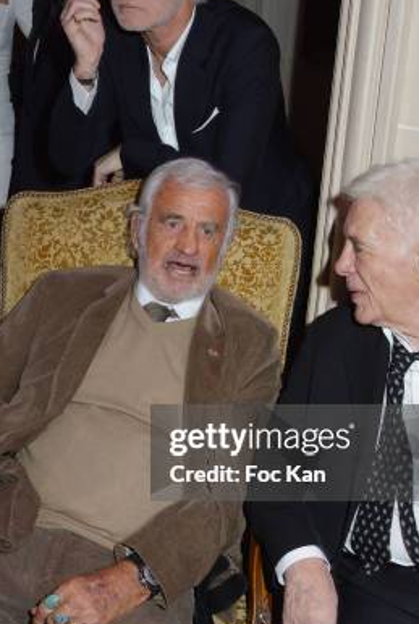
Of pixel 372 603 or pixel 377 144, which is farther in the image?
pixel 377 144

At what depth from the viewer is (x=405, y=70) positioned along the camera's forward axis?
194 centimetres

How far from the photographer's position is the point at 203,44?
2.14 metres

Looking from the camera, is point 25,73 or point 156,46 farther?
point 25,73

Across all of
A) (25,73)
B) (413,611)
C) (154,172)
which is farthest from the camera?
(25,73)

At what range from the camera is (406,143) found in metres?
1.99

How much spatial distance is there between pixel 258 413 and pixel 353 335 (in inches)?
10.3

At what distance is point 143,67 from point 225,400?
865 mm

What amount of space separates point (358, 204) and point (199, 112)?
64 cm

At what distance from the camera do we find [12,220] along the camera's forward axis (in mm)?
2159

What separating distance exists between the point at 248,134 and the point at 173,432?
2.38 ft

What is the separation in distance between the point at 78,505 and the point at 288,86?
3388 millimetres

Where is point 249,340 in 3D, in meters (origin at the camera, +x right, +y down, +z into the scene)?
(0.08, 0.06, 1.92)

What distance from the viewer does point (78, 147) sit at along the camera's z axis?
2330 millimetres

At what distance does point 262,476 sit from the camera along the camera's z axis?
73.1 inches

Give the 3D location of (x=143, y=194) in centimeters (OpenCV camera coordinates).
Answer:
(-14, -25, 195)

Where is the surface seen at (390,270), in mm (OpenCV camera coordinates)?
(328, -75, 1648)

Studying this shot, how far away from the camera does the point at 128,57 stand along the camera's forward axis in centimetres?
221

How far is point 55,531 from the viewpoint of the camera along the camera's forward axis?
183 cm

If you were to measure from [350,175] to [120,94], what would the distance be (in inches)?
24.6

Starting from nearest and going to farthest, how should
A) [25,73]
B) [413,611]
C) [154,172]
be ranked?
1. [413,611]
2. [154,172]
3. [25,73]

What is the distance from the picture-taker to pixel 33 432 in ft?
6.18

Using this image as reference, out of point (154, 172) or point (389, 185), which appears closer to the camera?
point (389, 185)
